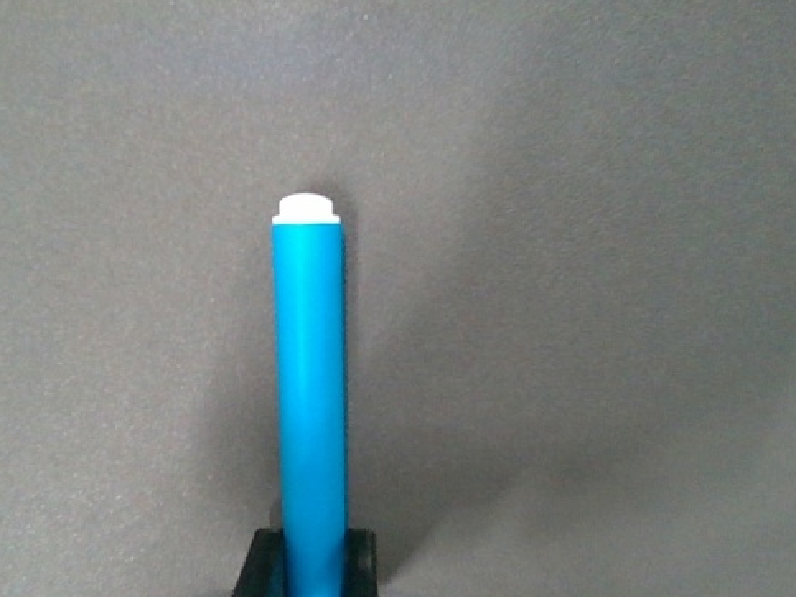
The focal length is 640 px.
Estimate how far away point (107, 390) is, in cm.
15.5
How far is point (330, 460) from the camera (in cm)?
14.4
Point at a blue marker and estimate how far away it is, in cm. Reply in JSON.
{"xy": [307, 226], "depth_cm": 13.1}
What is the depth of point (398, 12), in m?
0.14
